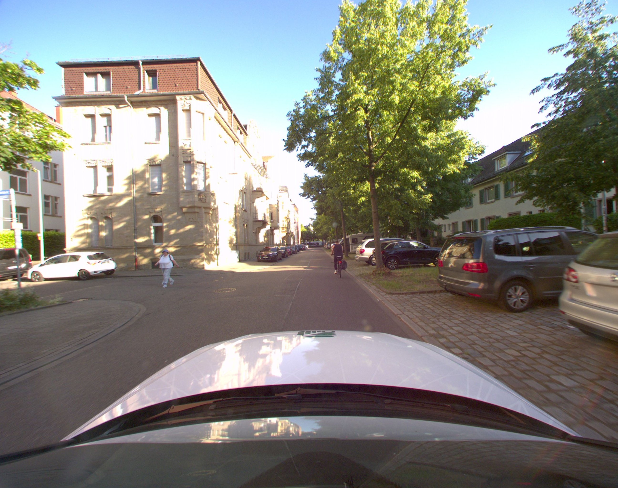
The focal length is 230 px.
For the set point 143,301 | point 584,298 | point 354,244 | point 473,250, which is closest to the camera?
point 584,298

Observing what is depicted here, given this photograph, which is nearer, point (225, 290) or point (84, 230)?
point (225, 290)

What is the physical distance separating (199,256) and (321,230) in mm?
35124

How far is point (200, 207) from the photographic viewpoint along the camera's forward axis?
52.5ft

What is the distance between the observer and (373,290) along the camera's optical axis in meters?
7.19

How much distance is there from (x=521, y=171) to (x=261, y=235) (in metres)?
27.9

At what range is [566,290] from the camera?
3.17 meters

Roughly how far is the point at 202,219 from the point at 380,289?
44.4 feet

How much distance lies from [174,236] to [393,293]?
604 inches

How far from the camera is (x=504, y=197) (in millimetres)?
19795

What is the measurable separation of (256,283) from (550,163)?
10306 mm

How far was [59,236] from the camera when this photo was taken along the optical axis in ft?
73.1

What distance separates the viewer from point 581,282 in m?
2.95

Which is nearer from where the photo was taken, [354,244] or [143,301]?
[143,301]

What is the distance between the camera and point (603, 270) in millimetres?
2697

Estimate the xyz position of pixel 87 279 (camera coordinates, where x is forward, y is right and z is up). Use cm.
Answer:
(1272, -1243, -202)

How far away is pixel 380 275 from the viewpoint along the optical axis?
9247 mm

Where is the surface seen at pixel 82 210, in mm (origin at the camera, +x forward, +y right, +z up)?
(15964, -15966, 2207)

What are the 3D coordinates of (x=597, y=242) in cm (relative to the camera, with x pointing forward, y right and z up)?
(299, 368, 0)

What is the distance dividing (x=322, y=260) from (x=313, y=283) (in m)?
12.9

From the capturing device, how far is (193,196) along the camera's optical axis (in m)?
15.6

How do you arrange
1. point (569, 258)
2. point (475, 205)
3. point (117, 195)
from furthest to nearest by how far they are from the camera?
point (475, 205), point (117, 195), point (569, 258)

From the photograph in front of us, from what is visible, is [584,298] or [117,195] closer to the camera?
[584,298]
